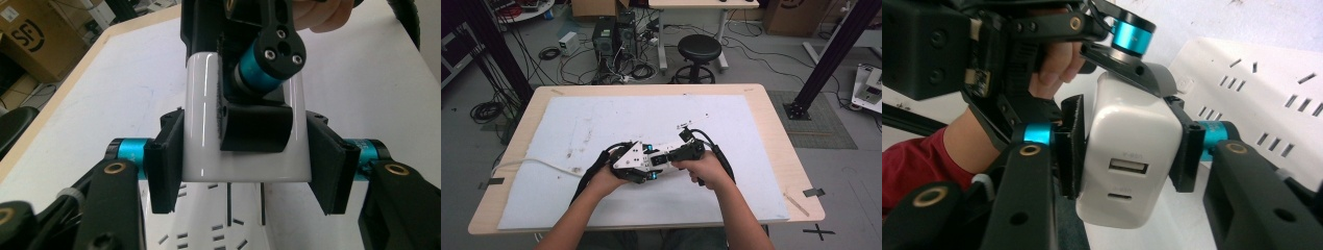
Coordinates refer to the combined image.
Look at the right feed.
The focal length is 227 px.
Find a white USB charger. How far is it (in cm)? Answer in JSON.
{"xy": [1132, 129], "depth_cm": 8.1}
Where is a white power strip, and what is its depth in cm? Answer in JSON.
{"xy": [1257, 99], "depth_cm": 13.5}
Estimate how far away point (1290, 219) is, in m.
0.050
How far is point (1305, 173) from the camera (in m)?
0.107
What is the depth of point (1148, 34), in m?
0.121
